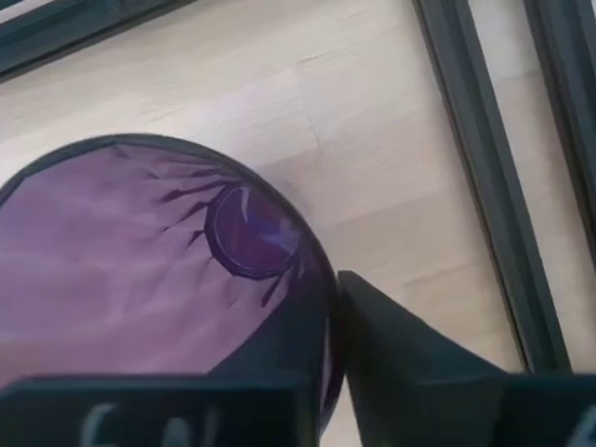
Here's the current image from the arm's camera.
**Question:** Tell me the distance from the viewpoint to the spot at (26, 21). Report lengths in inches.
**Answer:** 8.5 inches

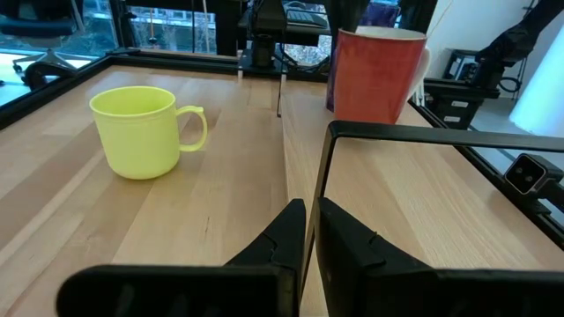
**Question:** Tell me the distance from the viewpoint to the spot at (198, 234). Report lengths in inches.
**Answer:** 11.3 inches

